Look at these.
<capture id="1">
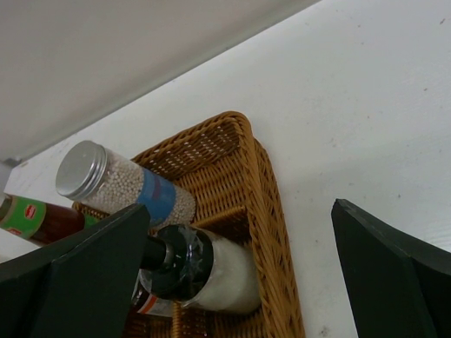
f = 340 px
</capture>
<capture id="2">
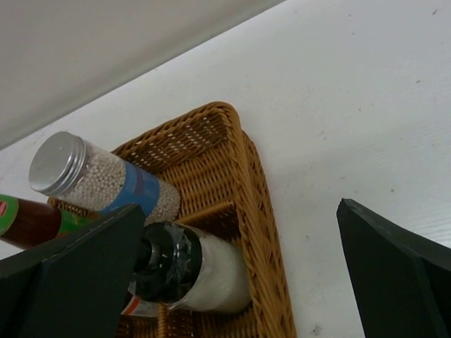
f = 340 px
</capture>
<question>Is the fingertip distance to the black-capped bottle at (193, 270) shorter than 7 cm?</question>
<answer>No</answer>
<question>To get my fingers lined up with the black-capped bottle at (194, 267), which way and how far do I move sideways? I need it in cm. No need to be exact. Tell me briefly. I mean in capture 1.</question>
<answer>4 cm left.</answer>
